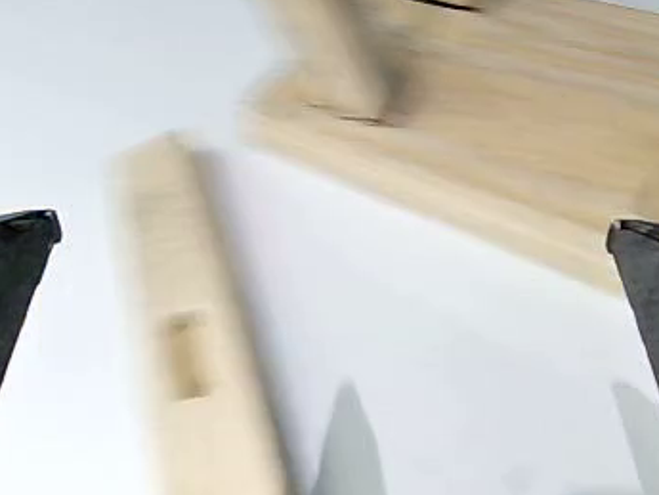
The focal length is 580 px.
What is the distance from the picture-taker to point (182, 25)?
327 millimetres

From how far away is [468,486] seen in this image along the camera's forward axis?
179mm

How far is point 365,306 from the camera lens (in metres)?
0.215

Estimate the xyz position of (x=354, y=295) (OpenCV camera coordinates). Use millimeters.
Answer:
(9, 18, 218)

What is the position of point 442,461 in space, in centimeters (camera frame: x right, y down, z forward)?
(3.5, 6.6, 18.3)

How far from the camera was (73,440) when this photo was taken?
0.643 feet

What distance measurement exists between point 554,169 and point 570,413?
89 mm

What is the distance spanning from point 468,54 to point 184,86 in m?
0.144

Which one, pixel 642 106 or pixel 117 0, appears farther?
pixel 117 0

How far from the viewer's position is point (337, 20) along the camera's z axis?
0.196 metres

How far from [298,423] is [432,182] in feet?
0.331

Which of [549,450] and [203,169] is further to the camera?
[203,169]

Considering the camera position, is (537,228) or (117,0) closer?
(537,228)

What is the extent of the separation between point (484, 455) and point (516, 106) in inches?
5.44

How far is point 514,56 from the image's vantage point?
25.3cm

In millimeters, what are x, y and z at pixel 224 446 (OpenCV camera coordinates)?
(-30, 57, 172)

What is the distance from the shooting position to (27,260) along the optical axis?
9.5 centimetres

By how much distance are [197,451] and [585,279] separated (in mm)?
144

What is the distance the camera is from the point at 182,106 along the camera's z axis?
0.944 feet

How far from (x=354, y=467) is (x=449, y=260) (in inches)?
3.25

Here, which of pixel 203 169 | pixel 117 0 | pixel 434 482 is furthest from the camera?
pixel 117 0

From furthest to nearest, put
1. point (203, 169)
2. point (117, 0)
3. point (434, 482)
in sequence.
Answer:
point (117, 0) → point (203, 169) → point (434, 482)

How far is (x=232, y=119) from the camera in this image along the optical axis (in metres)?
0.279
